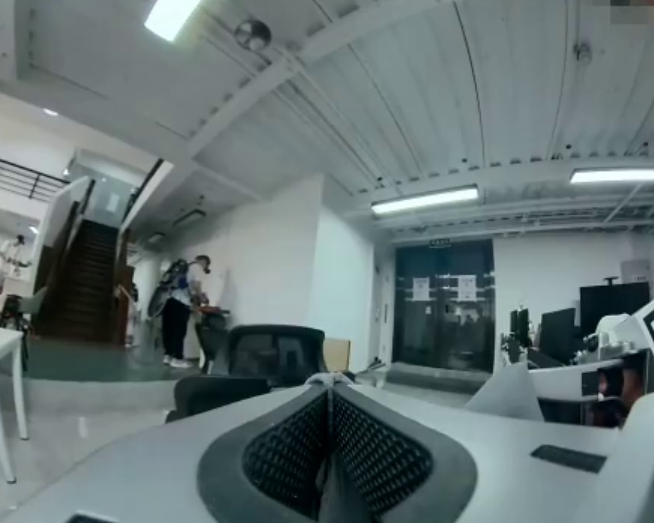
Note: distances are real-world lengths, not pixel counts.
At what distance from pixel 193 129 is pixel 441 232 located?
4.037 m

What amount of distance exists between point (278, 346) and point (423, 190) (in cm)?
277.4

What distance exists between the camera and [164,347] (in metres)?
2.588

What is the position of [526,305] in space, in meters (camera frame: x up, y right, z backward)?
(-0.713, 3.343, -3.025)

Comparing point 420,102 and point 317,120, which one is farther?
point 317,120

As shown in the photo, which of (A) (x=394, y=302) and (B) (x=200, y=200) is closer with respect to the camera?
(B) (x=200, y=200)

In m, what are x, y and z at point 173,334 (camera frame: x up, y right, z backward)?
(-0.965, -2.061, -2.625)

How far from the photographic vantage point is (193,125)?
199.3 centimetres

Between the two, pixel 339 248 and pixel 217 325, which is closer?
pixel 217 325

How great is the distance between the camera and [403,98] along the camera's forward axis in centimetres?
162.2

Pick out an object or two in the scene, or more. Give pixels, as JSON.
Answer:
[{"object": "clothing", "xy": [333, 486]}]

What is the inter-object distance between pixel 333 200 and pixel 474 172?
1.775 metres

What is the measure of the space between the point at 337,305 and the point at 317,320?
40.7 centimetres

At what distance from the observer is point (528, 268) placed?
313.4 centimetres

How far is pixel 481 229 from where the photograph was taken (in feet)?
11.284

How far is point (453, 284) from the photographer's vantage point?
3917 mm

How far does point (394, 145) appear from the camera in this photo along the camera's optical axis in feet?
7.203

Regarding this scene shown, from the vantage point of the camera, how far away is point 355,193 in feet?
10.628
